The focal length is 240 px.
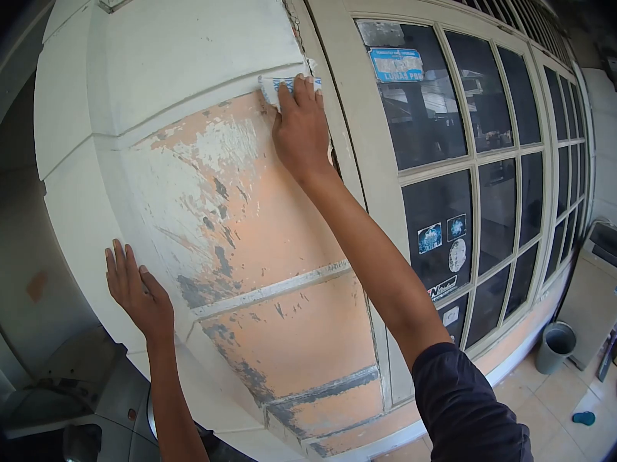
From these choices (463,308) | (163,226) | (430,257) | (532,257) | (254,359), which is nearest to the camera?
(163,226)

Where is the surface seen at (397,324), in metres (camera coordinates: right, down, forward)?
(0.107, 0.112, 0.254)

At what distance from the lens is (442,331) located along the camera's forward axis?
0.731ft

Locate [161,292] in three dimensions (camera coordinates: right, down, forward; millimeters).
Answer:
(-206, 84, 276)

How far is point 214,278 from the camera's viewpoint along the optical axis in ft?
1.204

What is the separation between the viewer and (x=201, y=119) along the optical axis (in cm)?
29.4

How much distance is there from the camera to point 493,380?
0.890 meters

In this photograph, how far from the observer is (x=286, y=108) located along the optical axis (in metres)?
0.271

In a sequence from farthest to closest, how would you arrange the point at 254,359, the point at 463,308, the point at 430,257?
1. the point at 463,308
2. the point at 430,257
3. the point at 254,359

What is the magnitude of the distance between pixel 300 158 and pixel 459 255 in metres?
0.466

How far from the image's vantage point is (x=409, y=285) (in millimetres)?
251

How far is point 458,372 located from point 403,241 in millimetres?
283

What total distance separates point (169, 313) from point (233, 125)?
284 mm

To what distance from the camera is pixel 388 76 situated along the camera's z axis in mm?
348

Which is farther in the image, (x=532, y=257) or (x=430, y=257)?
(x=532, y=257)

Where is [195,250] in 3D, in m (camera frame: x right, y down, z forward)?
(-0.181, 0.030, 0.347)

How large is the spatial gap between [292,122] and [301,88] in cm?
7.5

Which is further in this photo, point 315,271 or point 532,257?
point 532,257

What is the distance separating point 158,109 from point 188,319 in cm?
35.5

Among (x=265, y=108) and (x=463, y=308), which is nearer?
(x=265, y=108)

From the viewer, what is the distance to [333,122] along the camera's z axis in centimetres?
34.1

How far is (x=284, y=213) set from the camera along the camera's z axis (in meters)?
0.361

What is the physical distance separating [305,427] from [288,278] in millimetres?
589
